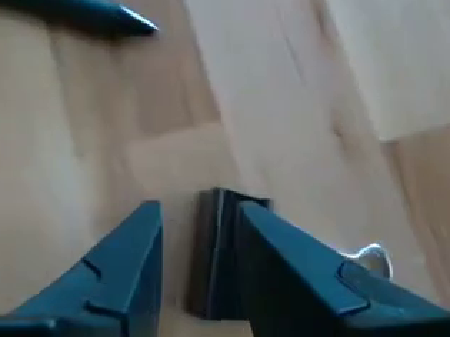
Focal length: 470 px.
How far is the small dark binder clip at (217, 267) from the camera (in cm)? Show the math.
True span: about 3.5 cm
Edge pixels: (205, 319), (236, 192)
Apparent span = sqrt((236 - 205)^2 + (319 - 192)^2) = 131 px
Distance = focal length * true span / apparent span = 470 * 3.5 / 131 = 12.6 cm
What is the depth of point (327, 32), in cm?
14.6
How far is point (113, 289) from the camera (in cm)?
6.4
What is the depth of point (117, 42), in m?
0.141
